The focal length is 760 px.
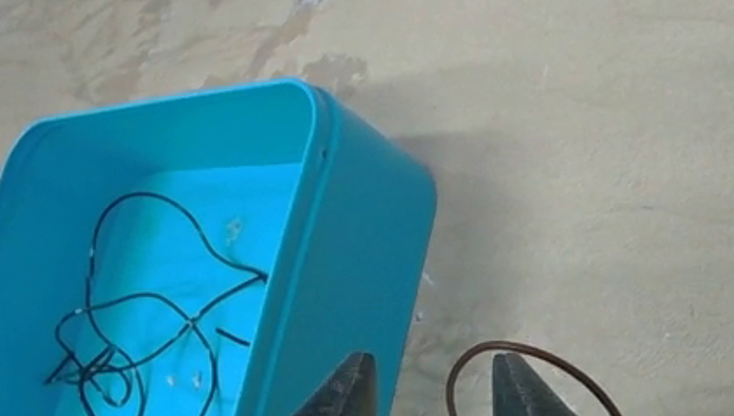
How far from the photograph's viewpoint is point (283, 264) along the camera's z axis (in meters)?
0.209

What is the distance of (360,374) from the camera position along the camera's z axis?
12.8 centimetres

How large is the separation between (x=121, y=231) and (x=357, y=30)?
145 millimetres

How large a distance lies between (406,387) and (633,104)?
4.43 inches

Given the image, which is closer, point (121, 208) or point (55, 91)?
point (121, 208)

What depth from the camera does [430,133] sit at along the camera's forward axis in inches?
10.83

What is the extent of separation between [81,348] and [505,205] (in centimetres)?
21.4

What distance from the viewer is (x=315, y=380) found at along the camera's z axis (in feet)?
0.705

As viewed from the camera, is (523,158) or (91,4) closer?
(523,158)

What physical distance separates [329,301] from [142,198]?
0.574 feet

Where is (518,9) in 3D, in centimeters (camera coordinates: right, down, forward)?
(5.4, -6.9, 27.2)

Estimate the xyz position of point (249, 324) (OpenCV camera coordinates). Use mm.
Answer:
(-44, 45, 291)

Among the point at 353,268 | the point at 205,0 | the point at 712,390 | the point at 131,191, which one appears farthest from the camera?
the point at 205,0

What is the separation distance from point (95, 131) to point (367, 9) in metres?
0.122

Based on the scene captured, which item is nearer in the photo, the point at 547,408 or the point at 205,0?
the point at 547,408

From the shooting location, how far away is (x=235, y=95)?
25.6 cm

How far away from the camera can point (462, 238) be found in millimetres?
248

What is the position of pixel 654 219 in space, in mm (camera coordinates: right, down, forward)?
(81, 3, 209)

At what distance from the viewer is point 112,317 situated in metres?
0.346

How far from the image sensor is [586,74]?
0.798ft

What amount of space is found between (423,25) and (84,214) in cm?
17.8

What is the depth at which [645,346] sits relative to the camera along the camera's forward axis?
19.5cm

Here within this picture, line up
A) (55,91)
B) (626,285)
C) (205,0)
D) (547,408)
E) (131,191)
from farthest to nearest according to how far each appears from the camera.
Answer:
1. (55,91)
2. (205,0)
3. (131,191)
4. (626,285)
5. (547,408)
